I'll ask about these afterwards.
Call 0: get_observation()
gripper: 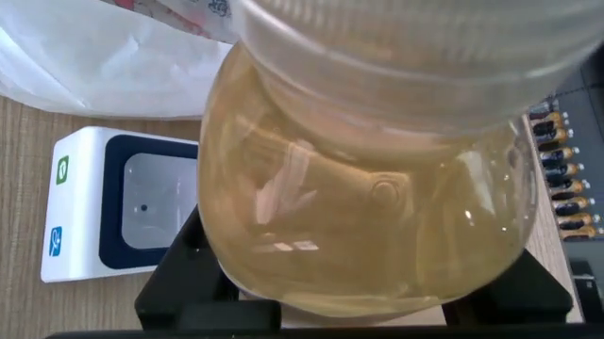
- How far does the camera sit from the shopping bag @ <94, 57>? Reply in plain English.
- In this image, the depth of the shopping bag @ <94, 57> is roughly 7.0 in.
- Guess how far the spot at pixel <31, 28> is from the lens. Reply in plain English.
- The z-distance from the camera to the spot at pixel <31, 28> is 6.1 in.
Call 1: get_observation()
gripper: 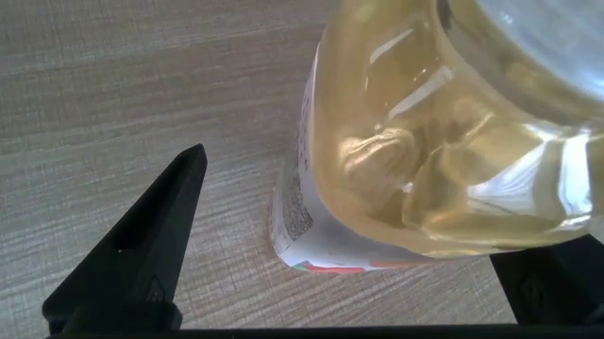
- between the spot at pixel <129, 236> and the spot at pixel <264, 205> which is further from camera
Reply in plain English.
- Comparing how far the spot at pixel <129, 236> and the spot at pixel <264, 205> are from the camera, the farther is the spot at pixel <264, 205>.
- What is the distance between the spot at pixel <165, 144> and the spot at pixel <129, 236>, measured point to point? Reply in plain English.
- distance from the spot at pixel <165, 144> to the spot at pixel <129, 236> is roughly 5.1 in
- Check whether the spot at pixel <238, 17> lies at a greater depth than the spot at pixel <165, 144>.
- Yep.
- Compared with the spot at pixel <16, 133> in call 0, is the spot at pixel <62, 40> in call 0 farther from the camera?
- Nope.
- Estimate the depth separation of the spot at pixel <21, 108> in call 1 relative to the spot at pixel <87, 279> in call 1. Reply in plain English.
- How much farther the spot at pixel <21, 108> in call 1 is than the spot at pixel <87, 279> in call 1 from the camera: 4.5 in.
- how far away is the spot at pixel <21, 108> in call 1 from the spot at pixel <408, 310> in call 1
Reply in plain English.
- Measured point to point, the spot at pixel <408, 310> in call 1 and the spot at pixel <21, 108> in call 1 are 10.5 in apart.
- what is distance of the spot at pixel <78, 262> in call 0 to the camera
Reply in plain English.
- Relative to the camera, the spot at pixel <78, 262> in call 0 sits at a depth of 7.2 in.
